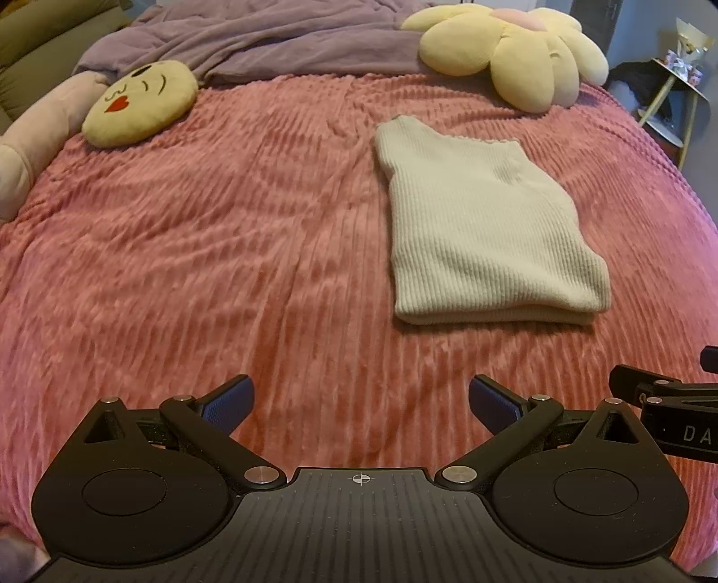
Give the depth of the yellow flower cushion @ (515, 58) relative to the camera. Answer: 46.0 cm.
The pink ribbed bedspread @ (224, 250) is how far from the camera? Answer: 31.5 cm.
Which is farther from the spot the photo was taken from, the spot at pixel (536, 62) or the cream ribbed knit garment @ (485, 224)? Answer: The spot at pixel (536, 62).
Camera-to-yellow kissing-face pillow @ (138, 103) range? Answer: 43.3 cm.
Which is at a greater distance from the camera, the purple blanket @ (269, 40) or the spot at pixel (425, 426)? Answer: The purple blanket @ (269, 40).
